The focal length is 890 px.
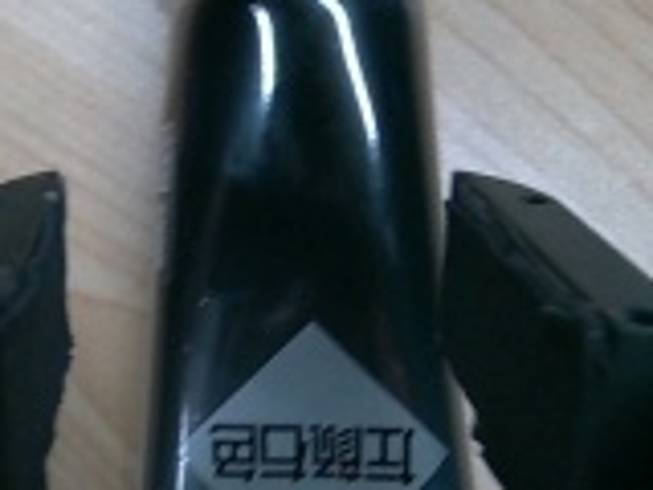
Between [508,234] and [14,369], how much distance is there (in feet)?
0.157

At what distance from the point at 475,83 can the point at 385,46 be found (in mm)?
39

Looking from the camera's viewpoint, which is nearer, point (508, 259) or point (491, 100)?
point (508, 259)

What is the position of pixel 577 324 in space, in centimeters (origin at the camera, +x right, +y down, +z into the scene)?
(2.0, 0.6, 7.7)

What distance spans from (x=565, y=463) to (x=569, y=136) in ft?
0.329

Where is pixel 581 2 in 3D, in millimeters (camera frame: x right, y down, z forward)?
(46, -45, 172)

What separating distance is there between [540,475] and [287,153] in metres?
0.062

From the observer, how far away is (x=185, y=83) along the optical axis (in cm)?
13.2

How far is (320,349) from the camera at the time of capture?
13.0 centimetres

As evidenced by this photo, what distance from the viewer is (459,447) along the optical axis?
13.3cm

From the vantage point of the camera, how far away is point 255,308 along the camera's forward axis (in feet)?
0.425

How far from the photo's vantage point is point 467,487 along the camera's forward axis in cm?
13.5

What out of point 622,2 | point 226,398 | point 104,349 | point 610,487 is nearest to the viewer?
point 610,487

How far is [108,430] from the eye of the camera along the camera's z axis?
0.492ft

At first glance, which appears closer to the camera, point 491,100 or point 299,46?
point 299,46

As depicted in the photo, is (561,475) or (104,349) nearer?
(561,475)

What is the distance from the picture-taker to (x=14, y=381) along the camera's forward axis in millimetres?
72

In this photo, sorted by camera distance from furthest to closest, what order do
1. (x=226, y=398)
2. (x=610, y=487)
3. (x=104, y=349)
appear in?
(x=104, y=349) → (x=226, y=398) → (x=610, y=487)

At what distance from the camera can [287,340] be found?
0.426 ft

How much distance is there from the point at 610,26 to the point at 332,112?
0.228ft

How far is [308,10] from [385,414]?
0.059 meters

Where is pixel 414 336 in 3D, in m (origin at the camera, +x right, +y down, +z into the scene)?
(0.011, 0.012, 0.123)

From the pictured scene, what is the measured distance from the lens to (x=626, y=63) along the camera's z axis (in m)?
0.172
